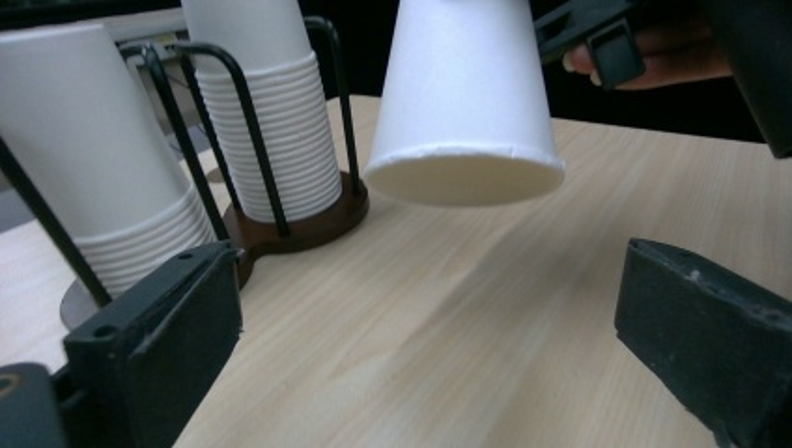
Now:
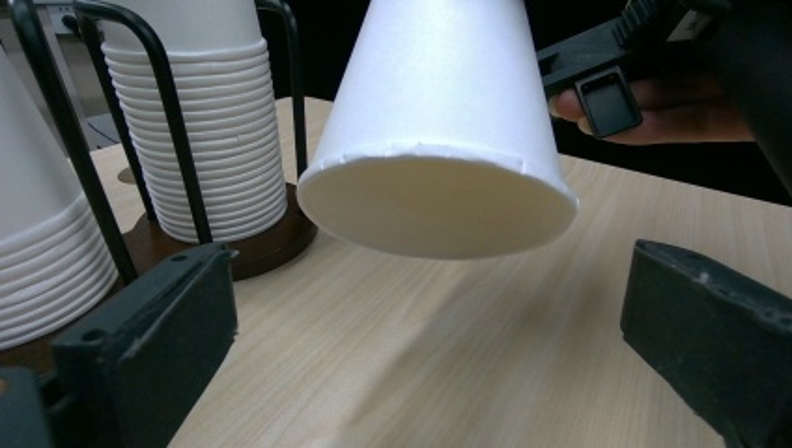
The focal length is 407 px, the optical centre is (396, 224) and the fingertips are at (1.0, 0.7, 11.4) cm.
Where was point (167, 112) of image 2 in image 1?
[247, 120]
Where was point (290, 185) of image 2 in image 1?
[344, 173]
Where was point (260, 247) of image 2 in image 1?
[320, 223]
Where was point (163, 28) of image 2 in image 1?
[238, 54]
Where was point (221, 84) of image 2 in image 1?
[284, 93]
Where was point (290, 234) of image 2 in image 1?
[346, 211]
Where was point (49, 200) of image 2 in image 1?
[169, 192]
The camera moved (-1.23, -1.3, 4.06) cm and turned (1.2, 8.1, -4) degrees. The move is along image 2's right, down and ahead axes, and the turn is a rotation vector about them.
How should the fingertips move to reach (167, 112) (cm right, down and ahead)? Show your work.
In image 1: (247, 120)
Lens distortion: small
Without the rotation = (247, 120) rotated by (-1.2, -8.1, 4) degrees = (187, 110)
Shift in x = 187 − 167 = 20 px
Pixels from centre = 187 − 396 = -209 px
Depth = (focal length × move right − pixels from centre × move ahead) / shift = (407 × (-1.23) − (-209) × 4.06) / 20 = (-500.61 − (-848.54)) / 20 = 347.93 / 20 = 17.4 cm
Right of the camera = (x − centre x) × depth / focal length = (167 − 396) × 17.4 / 407 = -9.8 cm
Down from the camera = (y − centre y) × depth / focal length = (112 − 224) × 17.4 / 407 = -4.8 cm
Offset = (right, down, depth) − fingertips = (-9.8, -4.8, 17.4) − (1.0, 0.7, 11.4) = (-10.8, -5.5, 6.0) cm
Is that point where the fingertips would close? no
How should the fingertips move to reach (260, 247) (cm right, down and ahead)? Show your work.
In image 1: (320, 223)
Lens distortion: small
Without the rotation = (320, 223) rotated by (-1.2, -8.1, 4) degrees = (258, 224)
Shift in y = 224 − 247 = -23 px
Pixels from centre = 224 − 224 = 0 px
Depth = (focal length × move down − pixels from centre × move ahead) / shift = (407 × (-1.3) − 0 × 4.06) / (-23) = (-529.1 − 0) / (-23) = -529.1 / (-23) = 23.0 cm
Right of the camera = (x − centre x) × depth / focal length = (260 − 396) × 23.0 / 407 = -7.7 cm
Down from the camera = (y − centre y) × depth / focal length = (247 − 224) × 23.0 / 407 = 1.3 cm
Offset = (right, down, depth) − fingertips = (-7.7, 1.3, 23.0) − (1.0, 0.7, 11.4) = (-8.7, 0.6, 11.6) cm
Is that point where the fingertips would close? no
